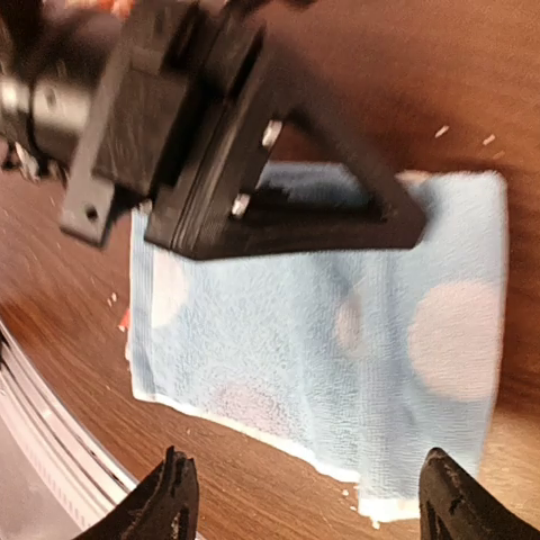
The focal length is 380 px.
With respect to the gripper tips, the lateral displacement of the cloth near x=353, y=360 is 20 millimetres to the right.
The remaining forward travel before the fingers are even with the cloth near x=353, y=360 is 61 millimetres.
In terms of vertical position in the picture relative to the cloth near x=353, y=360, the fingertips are further down.
